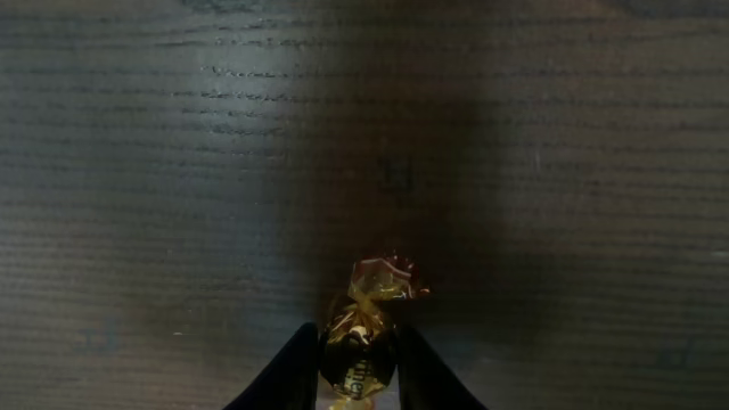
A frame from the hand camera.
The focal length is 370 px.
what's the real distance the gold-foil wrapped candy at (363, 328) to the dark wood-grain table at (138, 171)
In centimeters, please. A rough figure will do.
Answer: ~7 cm
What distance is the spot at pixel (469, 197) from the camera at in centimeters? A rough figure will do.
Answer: ~9 cm
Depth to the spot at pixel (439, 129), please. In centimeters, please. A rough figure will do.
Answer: ~9 cm
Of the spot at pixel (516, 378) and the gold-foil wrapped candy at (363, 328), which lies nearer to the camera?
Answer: The gold-foil wrapped candy at (363, 328)
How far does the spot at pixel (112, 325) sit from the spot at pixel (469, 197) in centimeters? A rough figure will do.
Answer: ~11 cm
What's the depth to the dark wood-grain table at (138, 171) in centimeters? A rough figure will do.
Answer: ~9 cm
